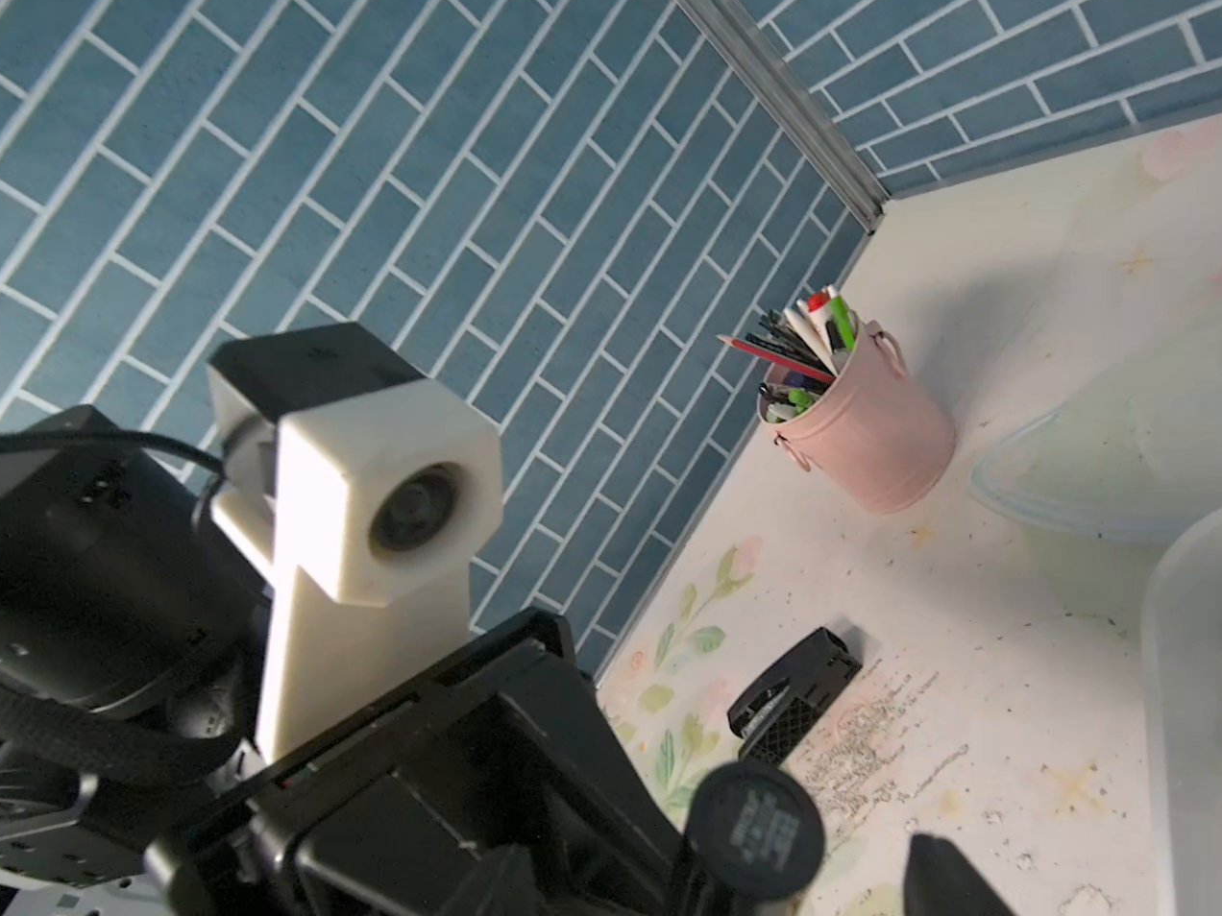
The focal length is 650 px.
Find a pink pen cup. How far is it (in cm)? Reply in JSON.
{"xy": [875, 432], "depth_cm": 44.7}
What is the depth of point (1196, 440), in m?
0.353
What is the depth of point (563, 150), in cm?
65.9
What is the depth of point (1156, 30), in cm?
46.4
